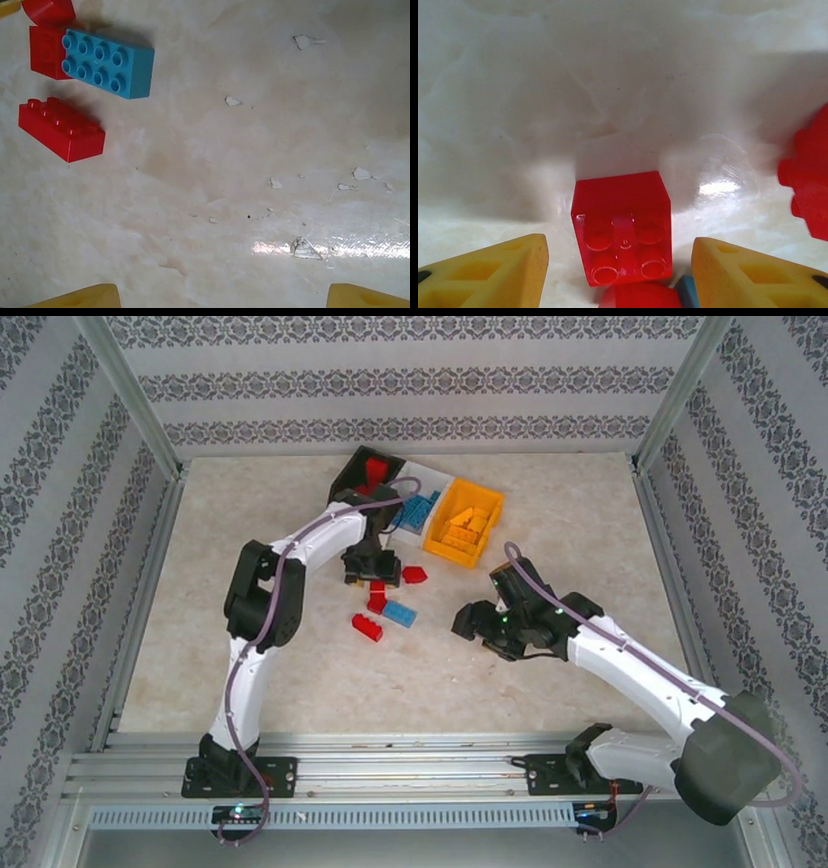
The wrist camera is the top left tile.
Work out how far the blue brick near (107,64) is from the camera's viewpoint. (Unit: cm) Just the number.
22
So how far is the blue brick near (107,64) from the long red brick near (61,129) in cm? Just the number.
6
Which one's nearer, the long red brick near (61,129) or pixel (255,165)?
pixel (255,165)
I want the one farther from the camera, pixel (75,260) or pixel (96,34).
pixel (75,260)
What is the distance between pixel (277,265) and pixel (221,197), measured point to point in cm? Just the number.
6
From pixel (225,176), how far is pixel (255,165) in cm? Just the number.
2
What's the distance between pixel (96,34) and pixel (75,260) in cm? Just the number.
22
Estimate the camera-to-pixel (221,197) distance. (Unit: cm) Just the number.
22
